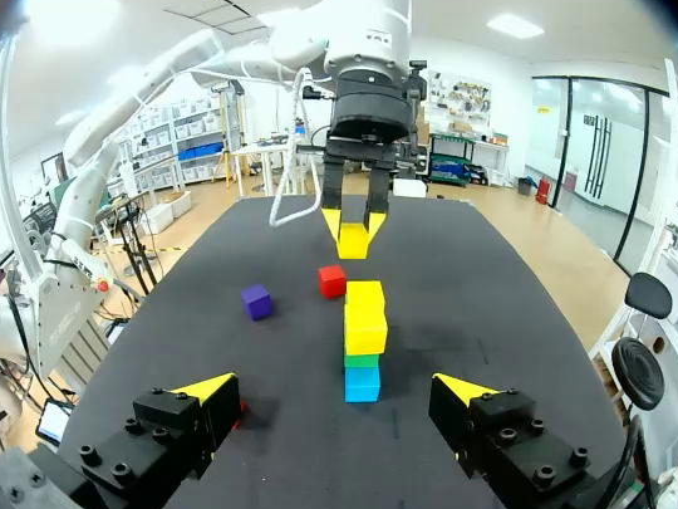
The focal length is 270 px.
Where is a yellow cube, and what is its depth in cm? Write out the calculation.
Position in the image: (365, 322)
Edges: (365, 306), (365, 353)
Span in pixels = 353 - 306 = 47 px
Physical span ≈ 3.7 cm
Distance from the camera = focal length × physical span / span in pixels = 270 × 3.7 / 47 = 21.3 cm
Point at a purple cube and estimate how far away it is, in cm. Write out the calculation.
Position in the image: (256, 299)
Edges: (251, 286), (264, 317)
Span in pixels = √((264 - 251)² + (317 - 286)²) = 34 px
Physical span ≈ 4.3 cm
Distance from the camera = focal length × physical span / span in pixels = 270 × 4.3 / 34 = 34.1 cm
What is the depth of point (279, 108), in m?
3.319
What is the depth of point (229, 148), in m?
3.541
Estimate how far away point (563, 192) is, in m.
3.115
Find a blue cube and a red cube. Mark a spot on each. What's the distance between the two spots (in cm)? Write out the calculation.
Blue cube: pixel (363, 381), depth ≈ 22.2 cm
Red cube: pixel (332, 275), depth ≈ 35.1 cm
Gap in the image plane ≈ 10.2 cm
Depth gap = 35.1 - 22.2 = 12.9 cm
Total distance = √(gap in the image plane² + depth gap²) = √(10.2² + 12.9²) = 16.4 cm
